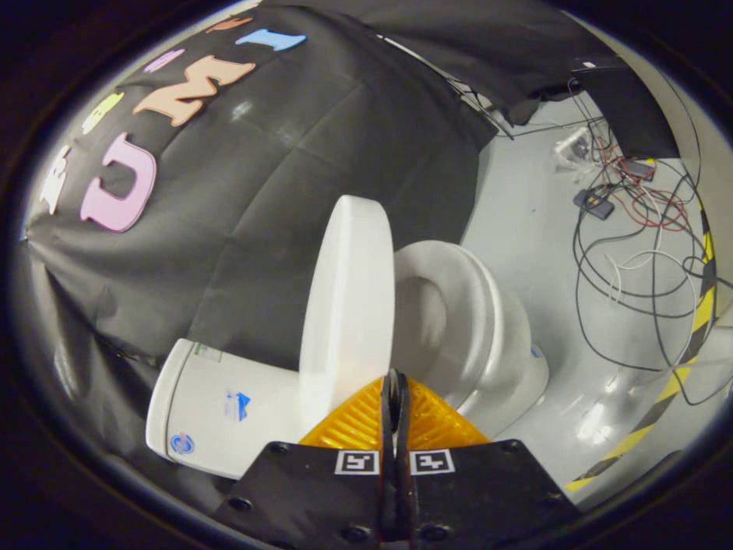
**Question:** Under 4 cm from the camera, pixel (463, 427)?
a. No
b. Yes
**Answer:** a.

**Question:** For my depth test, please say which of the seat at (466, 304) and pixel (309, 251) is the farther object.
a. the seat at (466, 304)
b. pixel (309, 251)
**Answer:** b.

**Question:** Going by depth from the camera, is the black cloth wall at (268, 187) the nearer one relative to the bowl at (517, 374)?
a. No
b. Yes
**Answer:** a.

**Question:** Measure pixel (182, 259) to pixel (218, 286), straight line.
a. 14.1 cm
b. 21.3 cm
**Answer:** a.

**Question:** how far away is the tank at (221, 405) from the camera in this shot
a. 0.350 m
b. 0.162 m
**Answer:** a.

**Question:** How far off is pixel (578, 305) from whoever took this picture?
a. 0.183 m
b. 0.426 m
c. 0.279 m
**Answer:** b.

